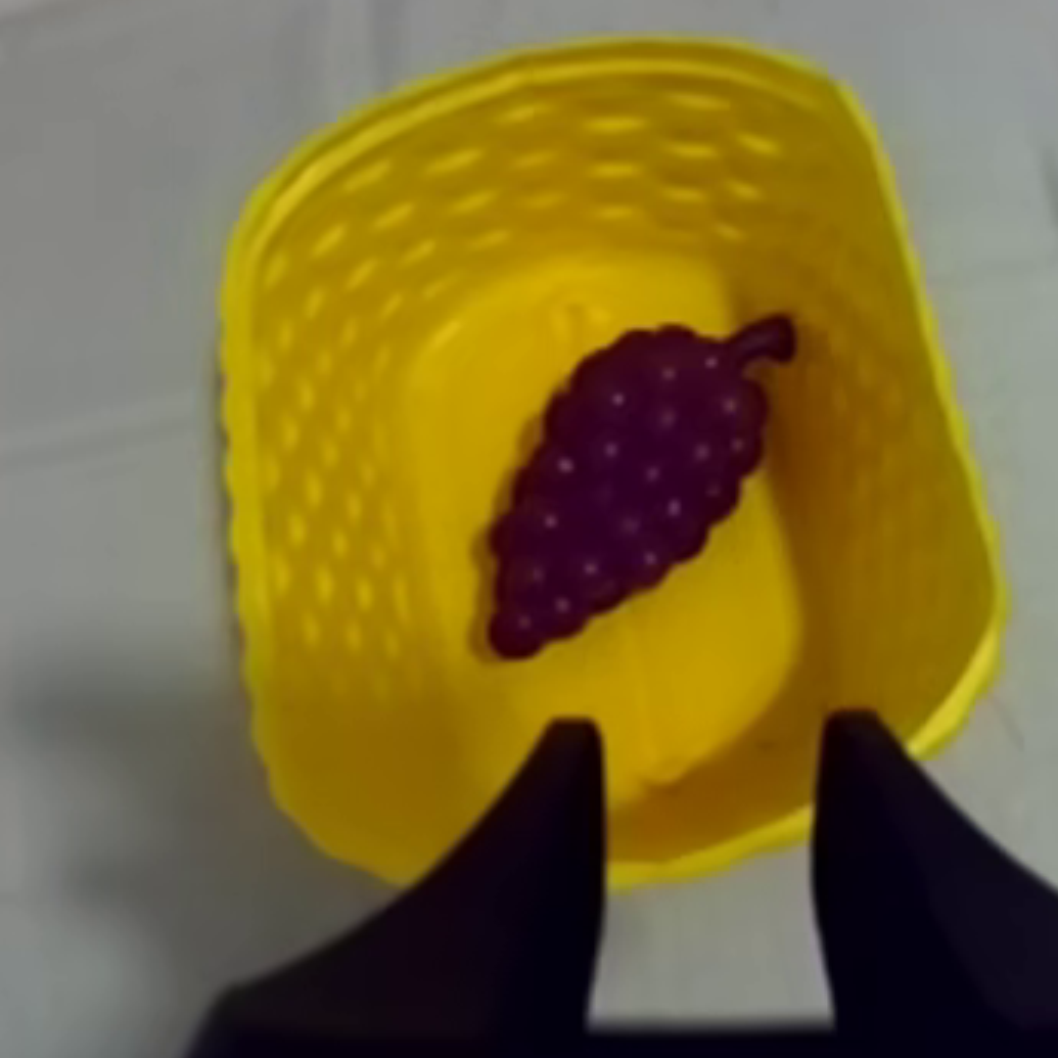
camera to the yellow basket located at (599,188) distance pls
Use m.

0.395 m, roughly.

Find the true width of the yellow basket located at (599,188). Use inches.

My estimate is 7.5 in.

